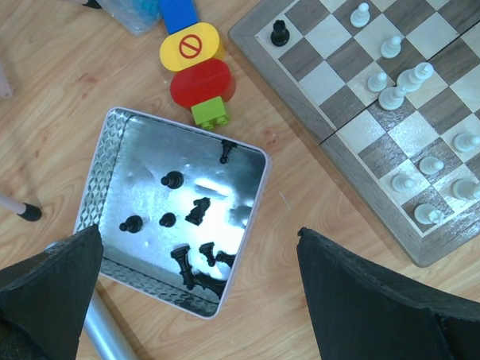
Question: From the tips of the fingers, how far forward along the approach axis is the black pawn seen at (x=281, y=33) in centimeters? A rough figure will do. Format: JSON
Answer: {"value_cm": 23}

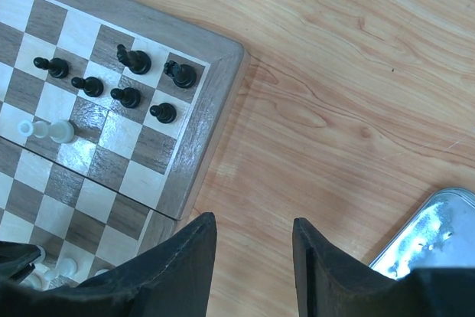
Question: From the tips of the fingers, how far forward along the approach axis is the shiny metal tin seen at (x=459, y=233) in centimeters? A rough figure will do. Format: JSON
Answer: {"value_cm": 5}

